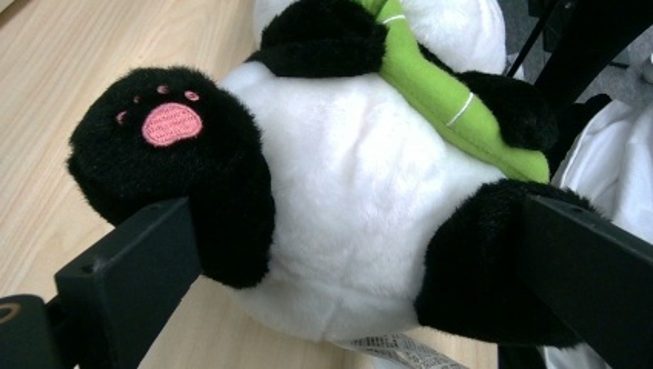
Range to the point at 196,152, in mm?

I'd say 86 mm.

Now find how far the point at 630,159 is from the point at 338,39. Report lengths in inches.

About 11.7 in.

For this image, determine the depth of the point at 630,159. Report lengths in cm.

I'd say 27.4 cm.

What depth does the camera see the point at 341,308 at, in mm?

Roughly 118 mm.

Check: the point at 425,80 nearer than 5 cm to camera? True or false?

false

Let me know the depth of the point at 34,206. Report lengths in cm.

That's 19.5 cm.

